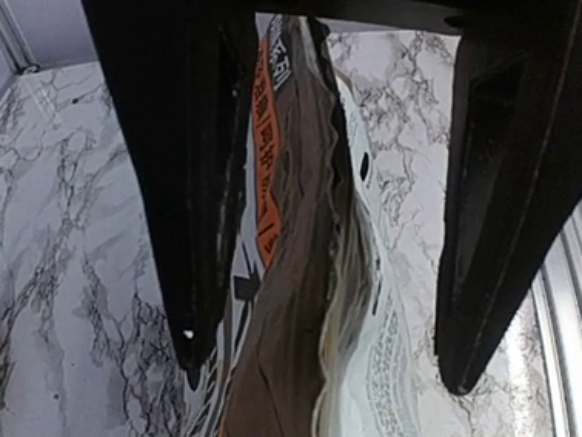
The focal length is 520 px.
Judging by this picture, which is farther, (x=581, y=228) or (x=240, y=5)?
(x=581, y=228)

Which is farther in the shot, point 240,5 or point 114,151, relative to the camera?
point 114,151

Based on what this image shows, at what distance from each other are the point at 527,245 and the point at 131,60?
5.8 cm

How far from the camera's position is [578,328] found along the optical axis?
1.283 ft

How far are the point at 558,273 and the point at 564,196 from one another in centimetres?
41.9

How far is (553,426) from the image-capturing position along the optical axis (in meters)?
0.345

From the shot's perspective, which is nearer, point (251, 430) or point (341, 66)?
point (251, 430)

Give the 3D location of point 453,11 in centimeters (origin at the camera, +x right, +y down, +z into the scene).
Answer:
(3.2, -4.2, 9.6)

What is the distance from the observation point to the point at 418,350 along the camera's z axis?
403mm

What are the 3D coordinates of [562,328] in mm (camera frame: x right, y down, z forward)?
(231, 92, 394)

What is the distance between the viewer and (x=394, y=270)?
451mm

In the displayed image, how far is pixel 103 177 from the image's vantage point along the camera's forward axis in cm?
57.7

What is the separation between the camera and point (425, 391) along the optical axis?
0.381m

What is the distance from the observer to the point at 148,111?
0.064 meters

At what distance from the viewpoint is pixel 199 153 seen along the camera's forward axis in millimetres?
67

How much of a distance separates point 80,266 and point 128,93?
484mm

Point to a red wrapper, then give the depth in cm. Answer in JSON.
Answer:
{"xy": [277, 399], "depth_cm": 10.7}
